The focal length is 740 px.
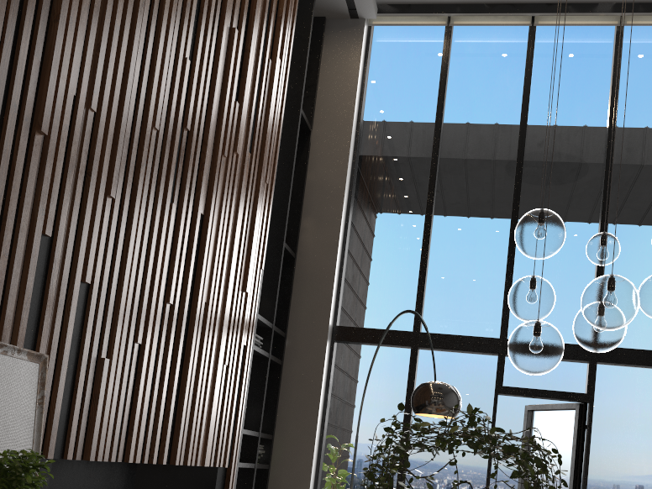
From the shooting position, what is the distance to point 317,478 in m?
7.03

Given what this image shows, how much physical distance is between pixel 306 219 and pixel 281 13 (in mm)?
2108

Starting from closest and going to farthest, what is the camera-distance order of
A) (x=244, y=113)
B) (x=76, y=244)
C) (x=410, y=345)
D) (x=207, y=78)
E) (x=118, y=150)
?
(x=76, y=244) → (x=118, y=150) → (x=207, y=78) → (x=244, y=113) → (x=410, y=345)

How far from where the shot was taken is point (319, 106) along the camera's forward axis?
8.07m

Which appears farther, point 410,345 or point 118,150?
point 410,345

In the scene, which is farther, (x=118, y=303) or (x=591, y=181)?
(x=591, y=181)

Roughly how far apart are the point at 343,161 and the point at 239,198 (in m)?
2.51

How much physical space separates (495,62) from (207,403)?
197 inches

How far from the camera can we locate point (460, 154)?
7.87 metres

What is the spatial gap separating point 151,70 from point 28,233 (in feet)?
4.54

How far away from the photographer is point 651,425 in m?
6.63

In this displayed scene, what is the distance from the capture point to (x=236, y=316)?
217 inches

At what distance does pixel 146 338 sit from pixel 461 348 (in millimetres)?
3836

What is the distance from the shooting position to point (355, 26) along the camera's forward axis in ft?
27.1

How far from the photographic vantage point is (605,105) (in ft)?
25.2

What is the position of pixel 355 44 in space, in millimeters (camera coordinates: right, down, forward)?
(319, -2039, 8197)

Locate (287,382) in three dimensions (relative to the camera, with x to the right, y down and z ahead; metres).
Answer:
(-0.39, 1.36, 7.23)

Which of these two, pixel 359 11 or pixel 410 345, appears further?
pixel 359 11

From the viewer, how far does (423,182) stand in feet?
25.8

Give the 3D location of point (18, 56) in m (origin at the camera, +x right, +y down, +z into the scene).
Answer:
(-1.19, -0.71, 3.12)

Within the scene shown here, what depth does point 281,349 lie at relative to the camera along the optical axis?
7312 mm

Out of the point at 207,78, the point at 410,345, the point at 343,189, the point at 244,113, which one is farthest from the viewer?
the point at 343,189

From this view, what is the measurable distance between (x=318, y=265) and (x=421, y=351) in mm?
1362
